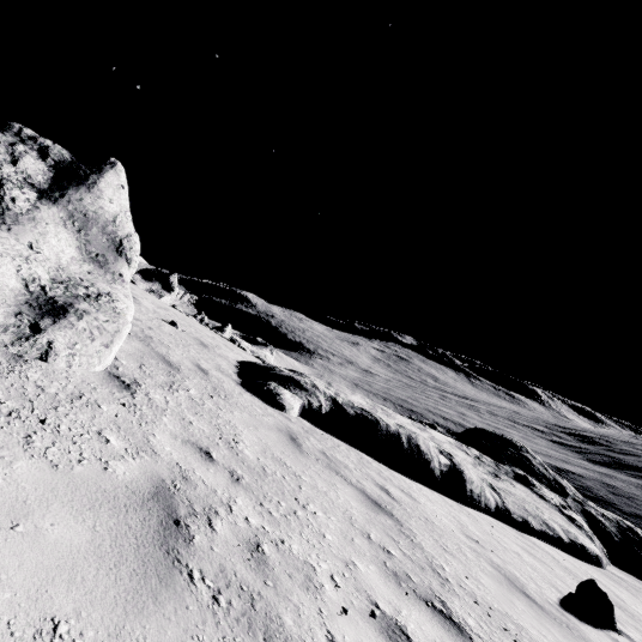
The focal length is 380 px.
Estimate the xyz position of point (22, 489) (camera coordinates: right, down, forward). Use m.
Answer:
(-1.69, 0.95, 2.17)

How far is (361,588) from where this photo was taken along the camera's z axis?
3.37 meters

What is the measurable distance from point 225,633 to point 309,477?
3232mm

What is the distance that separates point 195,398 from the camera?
5639mm

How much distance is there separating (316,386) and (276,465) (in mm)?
5319

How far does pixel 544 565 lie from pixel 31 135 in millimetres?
12615

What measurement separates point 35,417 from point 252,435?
10.0ft

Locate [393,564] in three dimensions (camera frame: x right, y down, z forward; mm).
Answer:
(771, 2614, 4213)

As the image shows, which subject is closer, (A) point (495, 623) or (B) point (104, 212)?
(A) point (495, 623)

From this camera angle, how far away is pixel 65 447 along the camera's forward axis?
275 cm

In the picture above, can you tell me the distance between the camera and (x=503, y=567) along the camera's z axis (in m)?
6.75

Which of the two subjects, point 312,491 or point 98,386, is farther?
point 312,491

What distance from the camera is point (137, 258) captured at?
613 centimetres

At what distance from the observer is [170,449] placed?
3672mm

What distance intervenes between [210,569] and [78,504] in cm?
91

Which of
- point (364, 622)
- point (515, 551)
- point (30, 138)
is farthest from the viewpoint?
point (515, 551)

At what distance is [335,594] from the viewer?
3061 millimetres

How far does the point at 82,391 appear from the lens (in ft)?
12.2

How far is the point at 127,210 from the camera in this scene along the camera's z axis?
626cm

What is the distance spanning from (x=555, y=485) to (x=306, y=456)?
2006 centimetres

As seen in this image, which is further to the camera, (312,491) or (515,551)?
(515,551)

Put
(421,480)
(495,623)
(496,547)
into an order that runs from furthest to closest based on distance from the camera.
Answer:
(421,480), (496,547), (495,623)

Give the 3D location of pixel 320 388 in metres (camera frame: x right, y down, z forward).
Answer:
(-0.03, 1.80, 10.27)
